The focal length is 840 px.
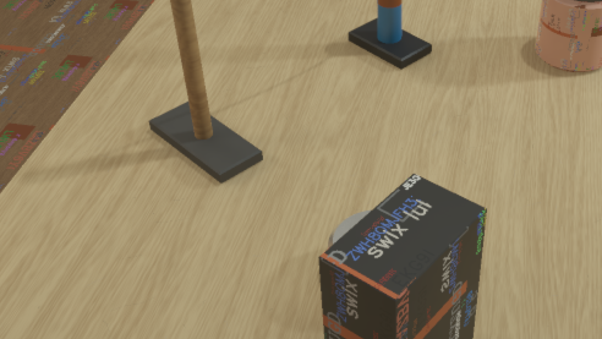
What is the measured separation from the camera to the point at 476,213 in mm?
537

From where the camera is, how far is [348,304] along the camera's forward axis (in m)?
0.524

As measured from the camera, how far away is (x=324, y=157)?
2.795ft

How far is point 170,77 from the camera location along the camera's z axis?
0.979 m
